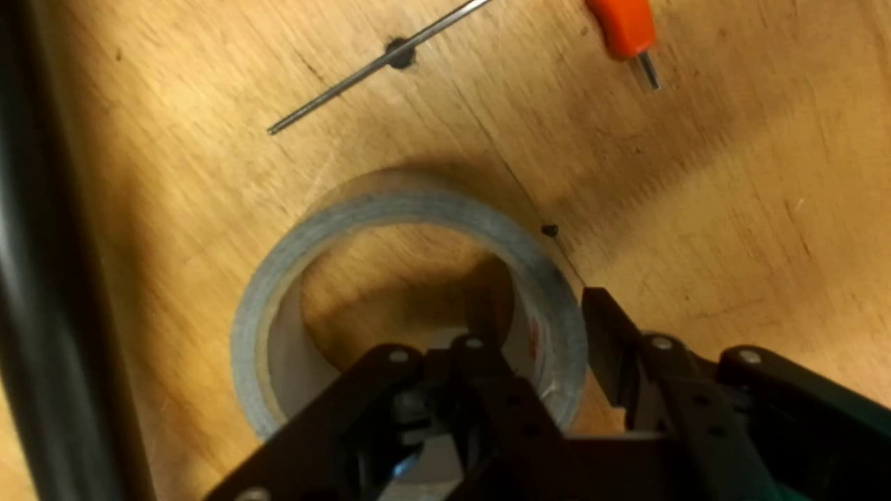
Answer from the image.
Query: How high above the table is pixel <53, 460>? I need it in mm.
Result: 42
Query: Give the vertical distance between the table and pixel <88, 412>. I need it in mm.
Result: 38
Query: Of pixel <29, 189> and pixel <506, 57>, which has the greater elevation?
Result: pixel <29, 189>
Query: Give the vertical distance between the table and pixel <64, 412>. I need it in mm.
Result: 41
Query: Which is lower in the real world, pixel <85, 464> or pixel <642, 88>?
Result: pixel <642, 88>
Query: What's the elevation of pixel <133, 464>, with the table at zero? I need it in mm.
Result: 31
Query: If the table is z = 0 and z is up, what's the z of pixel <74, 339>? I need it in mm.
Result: 37
